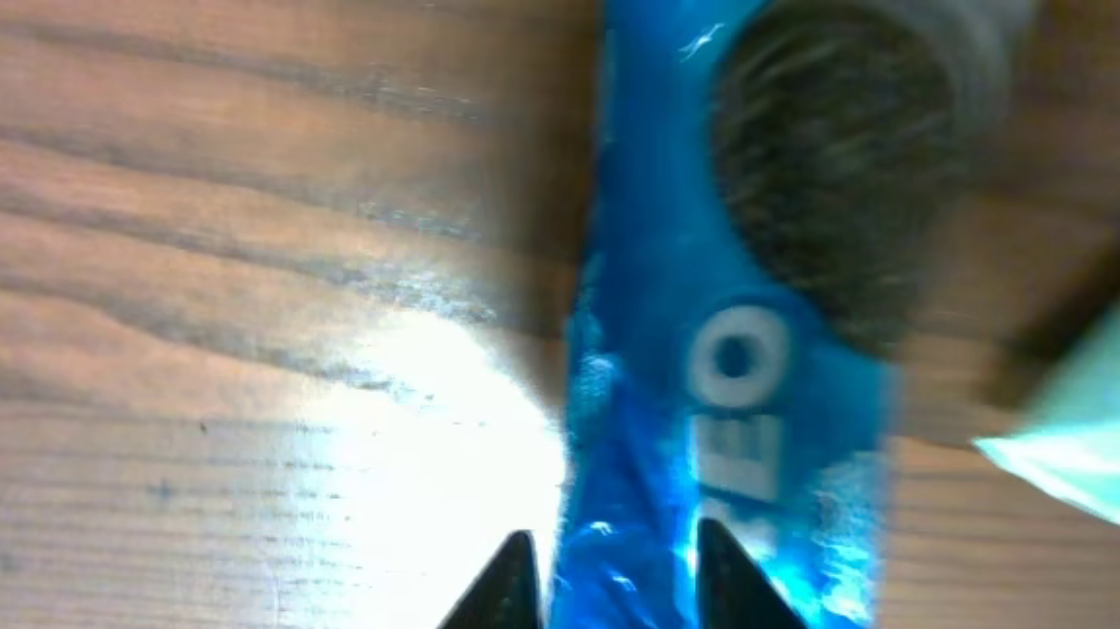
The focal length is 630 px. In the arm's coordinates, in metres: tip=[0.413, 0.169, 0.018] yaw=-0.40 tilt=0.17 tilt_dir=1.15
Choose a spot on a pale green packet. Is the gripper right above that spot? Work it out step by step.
Pale green packet: at (1119, 446)
Going straight down, the gripper lands at: (598, 579)
Error right in the picture: about 0.083 m
Error up in the picture: about 0.018 m
Picture right, in the arm's axes = (cos(yaw), sin(yaw)) = (cos(-0.40), sin(-0.40)) = (0.921, -0.389)
Picture up, in the arm's axes = (-sin(yaw), cos(yaw)) = (0.389, 0.921)
Move = error right * picture right + error up * picture up = 0.083 * (0.921, -0.389) + 0.018 * (0.389, 0.921) = (0.083, -0.016) m
Goal = tip + move = (0.413, 0.169) + (0.083, -0.016) = (0.496, 0.153) m
Length of the move = sqrt(0.083^2 + (-0.016)^2) = 0.085 m
Lined up (within 0.02 m)? 0.085 >= 0.02, so no
